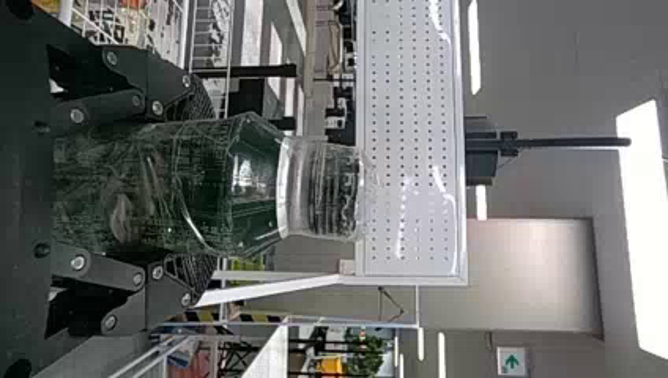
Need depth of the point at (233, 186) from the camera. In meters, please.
0.114 m

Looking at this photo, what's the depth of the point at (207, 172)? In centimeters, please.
11.5 cm

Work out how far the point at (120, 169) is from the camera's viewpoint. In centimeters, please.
12.3 cm

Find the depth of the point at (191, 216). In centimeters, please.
11.9 cm

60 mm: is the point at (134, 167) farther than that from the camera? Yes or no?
yes

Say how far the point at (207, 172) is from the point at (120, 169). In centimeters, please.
3.5 cm

